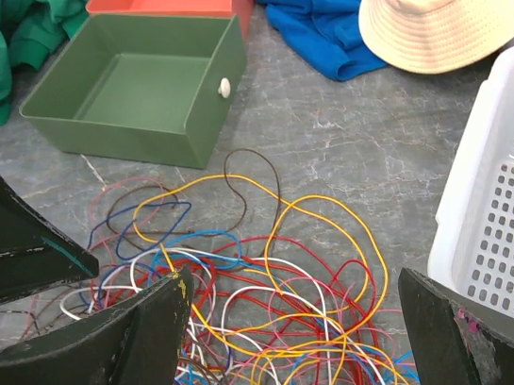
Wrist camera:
To drag the green tray at pixel 135,90 toward the centre of the photo, which way should it be pulled, right or left? Return JSON. -> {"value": "right"}
Should the operator aim the camera further right or left to push the green tray at pixel 135,90 out of the frame sooner? Return JSON. -> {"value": "right"}
